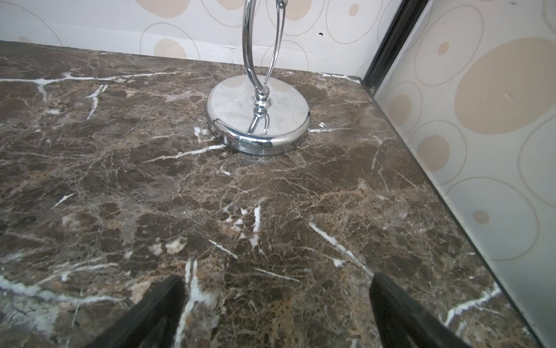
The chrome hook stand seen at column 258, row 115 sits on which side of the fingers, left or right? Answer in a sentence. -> The side of the gripper that the chrome hook stand seen at column 258, row 115 is on is the left.
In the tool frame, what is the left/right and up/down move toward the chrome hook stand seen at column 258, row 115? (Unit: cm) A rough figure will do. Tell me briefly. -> Go 3 centimeters to the left and 4 centimeters up.
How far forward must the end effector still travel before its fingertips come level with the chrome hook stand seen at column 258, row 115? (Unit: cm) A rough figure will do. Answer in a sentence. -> The fingertips would come level with the chrome hook stand seen at column 258, row 115 after a forward move of 19 centimeters.
